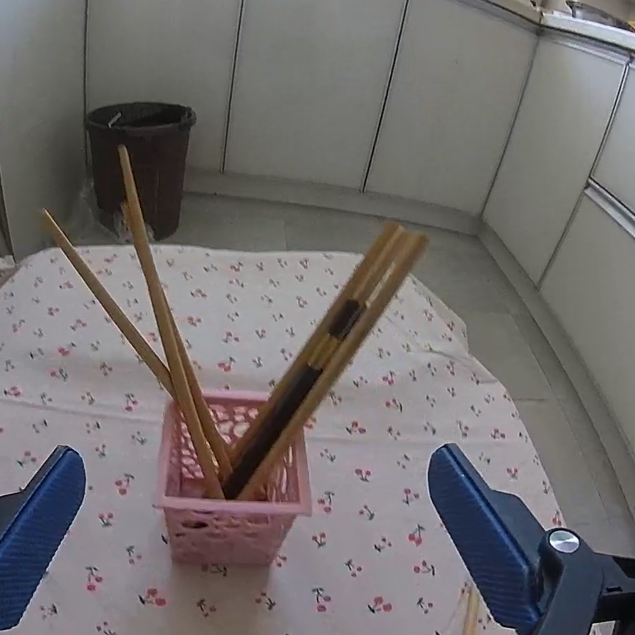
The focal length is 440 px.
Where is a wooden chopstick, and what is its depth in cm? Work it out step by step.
Location: (364, 265)
Opposite edges: (232, 457), (396, 223)
Size in pixels = √((396 - 232)² + (457 - 223)²) = 286 px
Real size ≈ 16.4 cm
Distance from the camera = focal length × real size / size in pixels = 440 × 16.4 / 286 = 25.2 cm
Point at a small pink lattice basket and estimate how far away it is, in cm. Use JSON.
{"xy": [206, 529], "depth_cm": 22.5}
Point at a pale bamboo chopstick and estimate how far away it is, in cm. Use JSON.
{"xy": [415, 243], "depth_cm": 21.1}
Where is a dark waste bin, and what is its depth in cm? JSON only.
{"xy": [154, 131], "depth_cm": 82.2}
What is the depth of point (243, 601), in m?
0.249
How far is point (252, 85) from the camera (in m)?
1.009
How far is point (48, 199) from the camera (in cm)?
91.4
